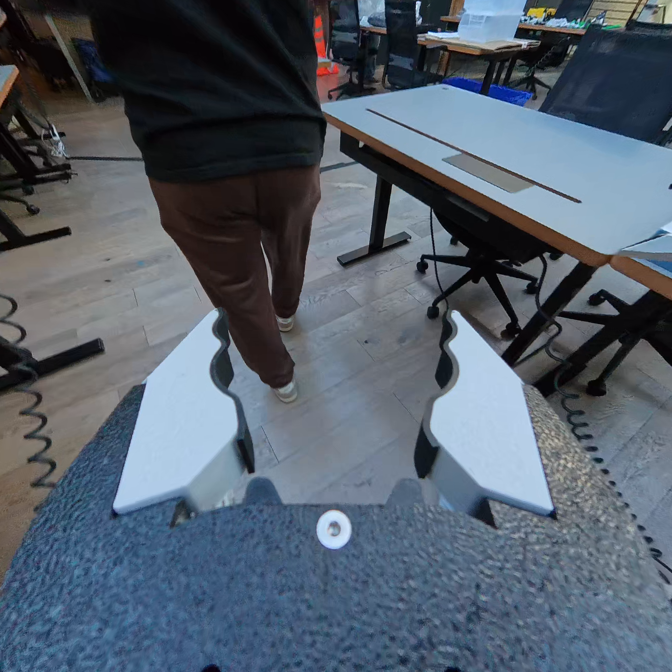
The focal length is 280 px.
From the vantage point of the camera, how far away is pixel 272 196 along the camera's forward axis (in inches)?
25.03

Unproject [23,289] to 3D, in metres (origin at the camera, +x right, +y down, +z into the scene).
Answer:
(-1.815, -0.271, 1.637)

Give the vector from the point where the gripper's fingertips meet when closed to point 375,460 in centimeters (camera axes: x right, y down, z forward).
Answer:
(15.1, 48.5, 91.7)

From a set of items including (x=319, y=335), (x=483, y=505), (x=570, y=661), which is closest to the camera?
(x=570, y=661)

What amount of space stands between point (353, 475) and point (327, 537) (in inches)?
43.13

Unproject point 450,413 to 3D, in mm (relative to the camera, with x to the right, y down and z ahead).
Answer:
(32, 21, 77)

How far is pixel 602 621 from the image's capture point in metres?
0.043

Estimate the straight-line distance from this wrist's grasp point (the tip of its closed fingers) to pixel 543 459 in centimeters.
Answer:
10.8

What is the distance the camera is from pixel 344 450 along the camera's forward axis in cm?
109.0

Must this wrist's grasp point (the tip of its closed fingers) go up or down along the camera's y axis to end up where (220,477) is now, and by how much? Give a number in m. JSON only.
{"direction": "down", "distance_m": 0.047}

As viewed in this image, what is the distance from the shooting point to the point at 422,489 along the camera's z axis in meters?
0.999

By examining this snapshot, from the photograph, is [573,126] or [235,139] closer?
[235,139]

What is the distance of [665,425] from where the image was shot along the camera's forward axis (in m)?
1.165

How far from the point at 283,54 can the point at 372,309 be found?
3.850ft

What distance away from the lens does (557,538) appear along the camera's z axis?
5.3 cm

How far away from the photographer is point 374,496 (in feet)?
3.267

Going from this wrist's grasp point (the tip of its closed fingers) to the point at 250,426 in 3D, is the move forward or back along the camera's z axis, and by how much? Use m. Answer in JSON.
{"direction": "forward", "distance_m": 0.993}

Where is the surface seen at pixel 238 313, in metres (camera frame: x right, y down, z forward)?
(-0.287, -0.065, 0.831)

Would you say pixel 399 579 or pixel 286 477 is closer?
pixel 399 579

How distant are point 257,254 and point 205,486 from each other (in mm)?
751

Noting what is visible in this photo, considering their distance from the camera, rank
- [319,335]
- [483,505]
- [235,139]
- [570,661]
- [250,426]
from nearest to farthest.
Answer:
[570,661] → [483,505] → [235,139] → [250,426] → [319,335]

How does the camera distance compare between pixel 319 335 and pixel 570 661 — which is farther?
pixel 319 335

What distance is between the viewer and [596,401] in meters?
1.230

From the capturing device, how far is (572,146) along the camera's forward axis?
0.923 meters

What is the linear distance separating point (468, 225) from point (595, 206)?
283 millimetres

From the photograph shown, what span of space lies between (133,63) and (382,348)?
1.200 m
